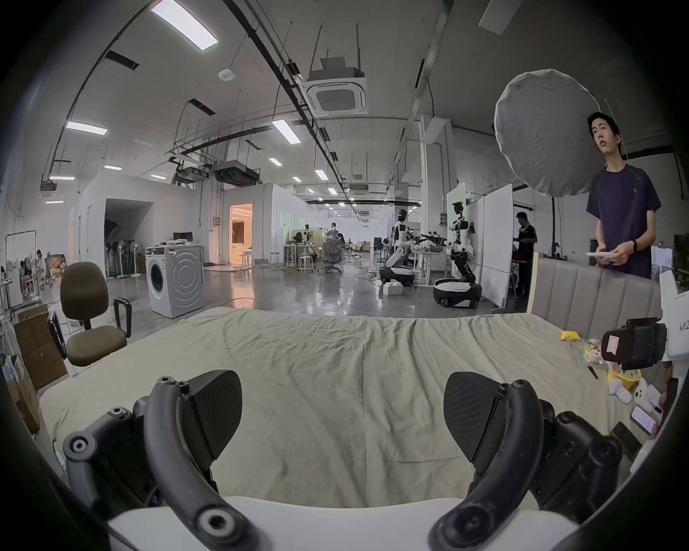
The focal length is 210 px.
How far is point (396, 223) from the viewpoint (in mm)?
4006

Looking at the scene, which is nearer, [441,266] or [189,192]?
[441,266]

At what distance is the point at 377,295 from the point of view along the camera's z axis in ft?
11.413

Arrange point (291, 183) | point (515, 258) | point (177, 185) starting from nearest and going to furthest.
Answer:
point (515, 258)
point (177, 185)
point (291, 183)

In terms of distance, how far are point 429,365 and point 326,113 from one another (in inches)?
159.99

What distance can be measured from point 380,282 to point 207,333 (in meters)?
3.936

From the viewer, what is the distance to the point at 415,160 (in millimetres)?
6236

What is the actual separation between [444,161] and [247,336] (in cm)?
684.0

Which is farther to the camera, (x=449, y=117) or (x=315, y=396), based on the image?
(x=449, y=117)

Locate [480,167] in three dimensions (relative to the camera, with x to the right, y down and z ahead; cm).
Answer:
(532.5, -420.8, 617.9)

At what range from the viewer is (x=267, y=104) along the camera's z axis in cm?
403.9

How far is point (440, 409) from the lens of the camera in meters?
0.387

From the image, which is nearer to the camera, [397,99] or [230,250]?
[397,99]

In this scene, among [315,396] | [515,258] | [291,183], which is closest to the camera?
[315,396]

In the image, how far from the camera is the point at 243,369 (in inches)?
20.85

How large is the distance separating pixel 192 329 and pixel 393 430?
2.897ft

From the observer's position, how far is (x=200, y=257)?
87.41 inches

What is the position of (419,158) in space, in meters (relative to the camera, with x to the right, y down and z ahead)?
(2.600, -4.083, 6.139)

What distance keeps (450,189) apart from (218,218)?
8074mm

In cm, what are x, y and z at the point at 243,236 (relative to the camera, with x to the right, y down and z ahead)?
(-382.4, -148.1, 712.3)

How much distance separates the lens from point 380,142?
20.564 feet

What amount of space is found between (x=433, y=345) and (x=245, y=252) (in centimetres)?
665.8

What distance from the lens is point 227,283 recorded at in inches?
165.17
